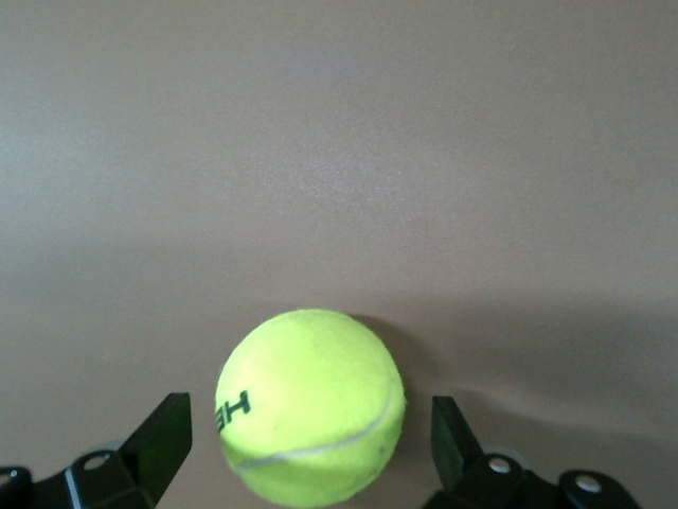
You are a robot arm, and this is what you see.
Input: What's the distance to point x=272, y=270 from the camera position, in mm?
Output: About 185 mm.
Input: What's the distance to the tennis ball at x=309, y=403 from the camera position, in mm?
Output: About 119 mm.
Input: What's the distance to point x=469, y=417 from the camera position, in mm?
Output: About 163 mm.
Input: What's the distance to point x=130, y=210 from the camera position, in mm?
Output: About 205 mm.
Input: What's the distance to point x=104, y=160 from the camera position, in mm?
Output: About 209 mm.
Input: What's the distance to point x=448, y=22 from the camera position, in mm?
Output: About 165 mm.
